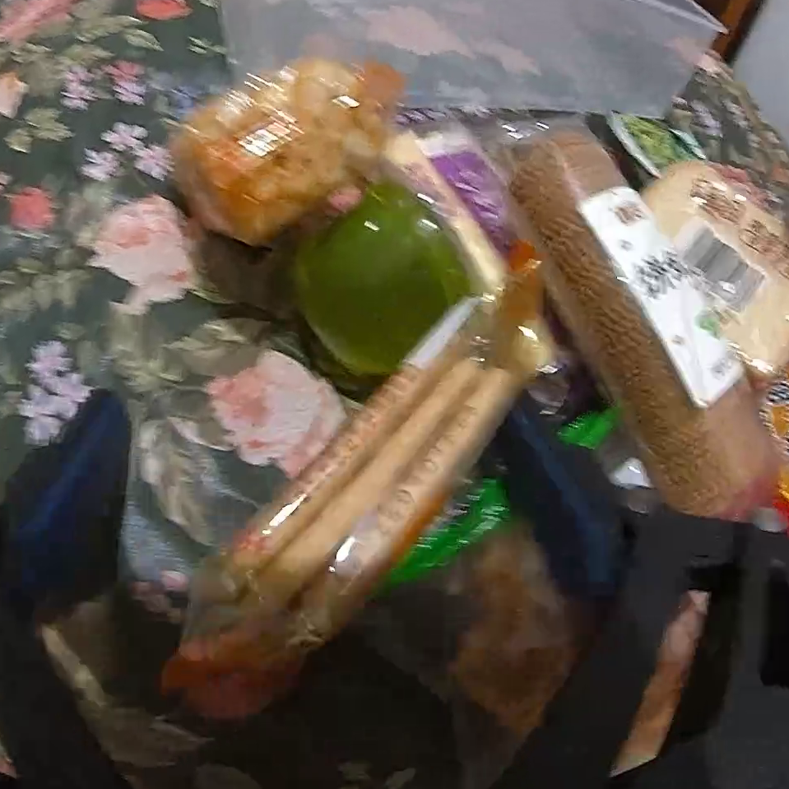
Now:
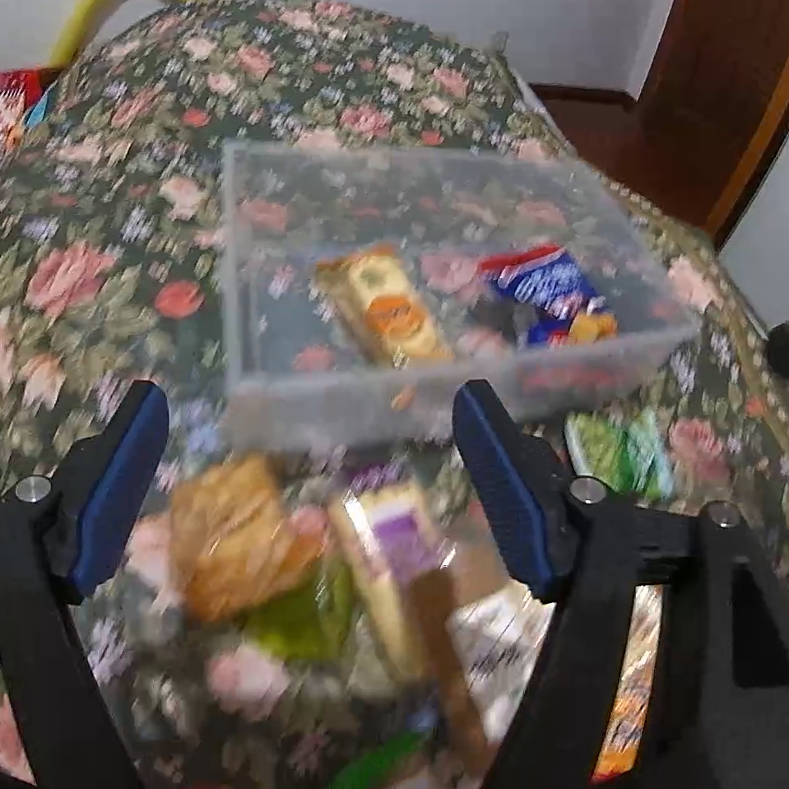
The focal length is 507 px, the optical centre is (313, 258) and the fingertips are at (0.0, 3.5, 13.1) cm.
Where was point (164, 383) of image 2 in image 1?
[149, 70]
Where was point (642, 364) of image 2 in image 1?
[664, 64]
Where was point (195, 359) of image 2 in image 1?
[187, 45]
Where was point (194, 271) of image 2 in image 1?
out of view
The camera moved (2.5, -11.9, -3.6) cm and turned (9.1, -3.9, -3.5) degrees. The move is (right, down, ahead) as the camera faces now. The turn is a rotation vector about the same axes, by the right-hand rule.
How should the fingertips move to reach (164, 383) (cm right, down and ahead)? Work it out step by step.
In image 1: (149, 70)
Lens distortion: too large to triangulate
Estimated depth ~ 25.4 cm
Right of the camera ~ -7.9 cm
Down from the camera ~ 6.6 cm
Offset = (right, down, depth) - fingertips = (-7.9, 6.6, 25.4) - (0.0, 3.5, 13.1) = (-7.9, 3.1, 12.3) cm
Between the fingers? no
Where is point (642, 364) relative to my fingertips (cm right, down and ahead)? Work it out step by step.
In image 1: (664, 64)
Lens distortion: too large to triangulate
Estimated depth ~ 23.5 cm
Right of the camera ~ 18.4 cm
Down from the camera ~ 6.0 cm
Offset = (right, down, depth) - fingertips = (18.4, 6.0, 23.5) - (0.0, 3.5, 13.1) = (18.4, 2.5, 10.4) cm
Between the fingers? no
